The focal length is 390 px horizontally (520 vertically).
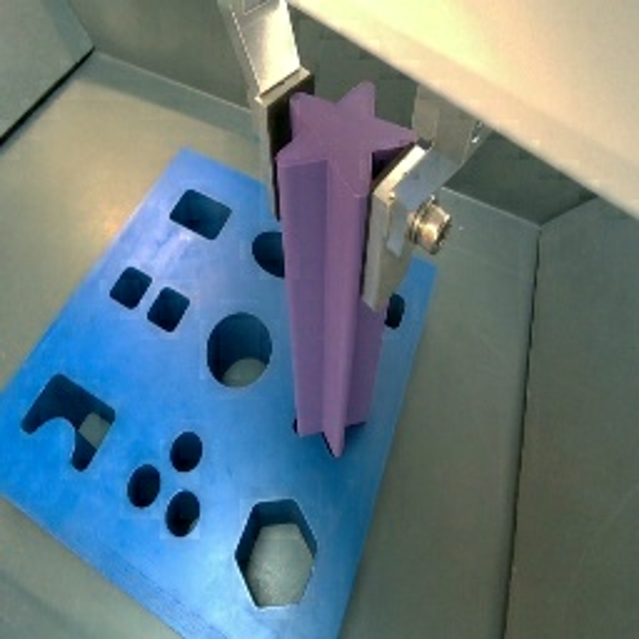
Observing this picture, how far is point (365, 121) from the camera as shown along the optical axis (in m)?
0.13

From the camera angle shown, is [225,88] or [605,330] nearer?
[605,330]

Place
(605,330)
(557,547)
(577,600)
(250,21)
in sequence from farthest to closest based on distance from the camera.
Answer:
(605,330)
(557,547)
(577,600)
(250,21)

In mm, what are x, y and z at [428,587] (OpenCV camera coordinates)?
(76, 133, 254)

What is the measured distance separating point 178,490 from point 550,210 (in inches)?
14.82

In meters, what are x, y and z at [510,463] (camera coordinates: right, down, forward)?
(0.149, 0.081, 0.291)

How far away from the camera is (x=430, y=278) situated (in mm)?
293

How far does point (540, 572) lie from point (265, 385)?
0.631ft

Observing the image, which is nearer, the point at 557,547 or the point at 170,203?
the point at 557,547

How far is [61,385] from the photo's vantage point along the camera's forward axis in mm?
258

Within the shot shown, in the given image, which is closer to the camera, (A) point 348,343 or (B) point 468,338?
(A) point 348,343

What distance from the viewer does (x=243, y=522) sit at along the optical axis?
218mm

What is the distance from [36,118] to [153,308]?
300 millimetres

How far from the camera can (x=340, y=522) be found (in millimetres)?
220

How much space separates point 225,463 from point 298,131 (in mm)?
158

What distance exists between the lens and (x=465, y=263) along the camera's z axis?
0.37 metres

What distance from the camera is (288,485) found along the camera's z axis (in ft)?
0.74

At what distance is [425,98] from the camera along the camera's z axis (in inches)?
4.10

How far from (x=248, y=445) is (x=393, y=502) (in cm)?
11.2

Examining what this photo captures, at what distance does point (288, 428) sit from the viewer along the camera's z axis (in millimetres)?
241

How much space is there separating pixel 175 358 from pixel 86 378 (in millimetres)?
57

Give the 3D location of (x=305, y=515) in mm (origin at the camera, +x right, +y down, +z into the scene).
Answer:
(-4, 84, 221)

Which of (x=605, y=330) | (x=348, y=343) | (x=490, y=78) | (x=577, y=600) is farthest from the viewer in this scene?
(x=605, y=330)
